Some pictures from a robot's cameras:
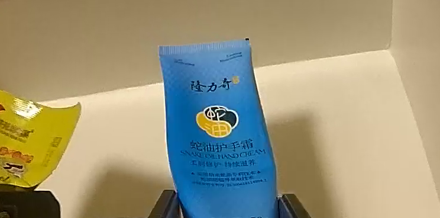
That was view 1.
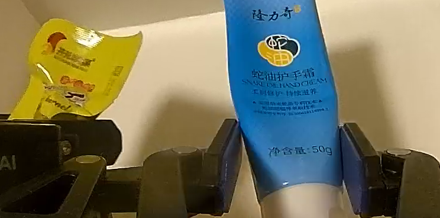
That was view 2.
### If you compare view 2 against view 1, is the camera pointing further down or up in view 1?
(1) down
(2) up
2

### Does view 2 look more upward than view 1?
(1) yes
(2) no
2

